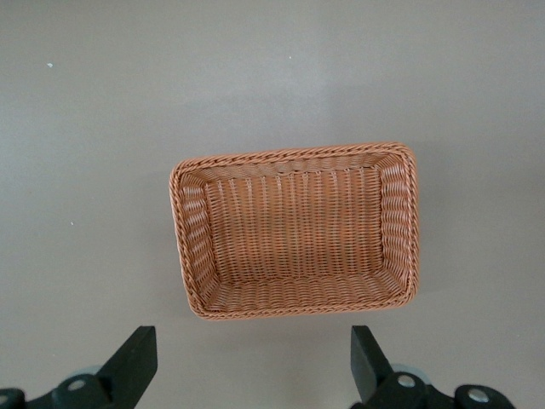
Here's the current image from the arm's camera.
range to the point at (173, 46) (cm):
48.3
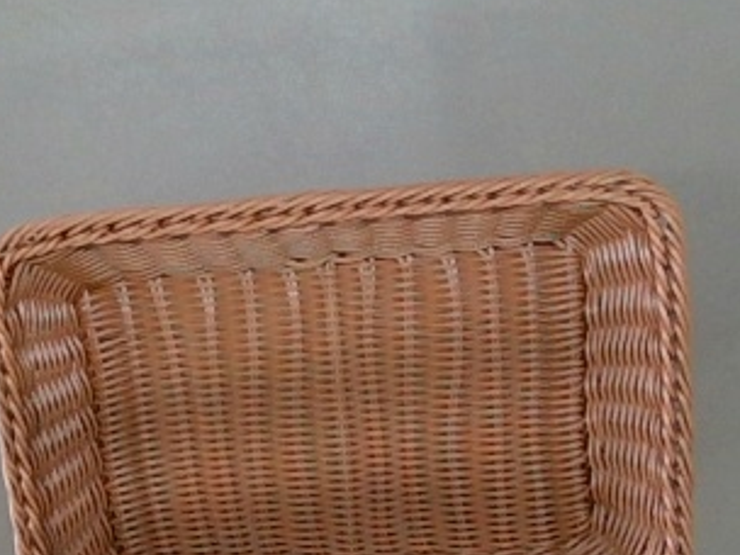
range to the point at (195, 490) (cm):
51.8
